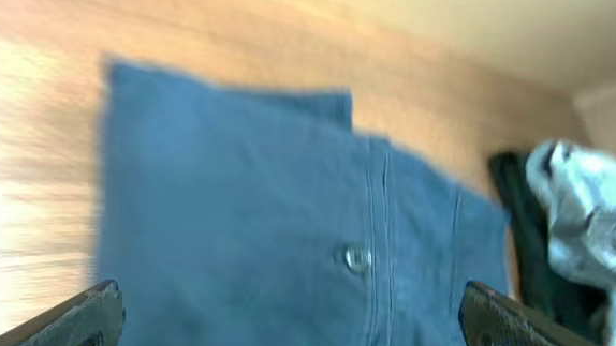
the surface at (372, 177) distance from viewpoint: 335 millimeters.
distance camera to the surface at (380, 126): 378 millimeters.
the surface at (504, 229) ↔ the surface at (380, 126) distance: 203 millimeters.
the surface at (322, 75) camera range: 361 millimeters.
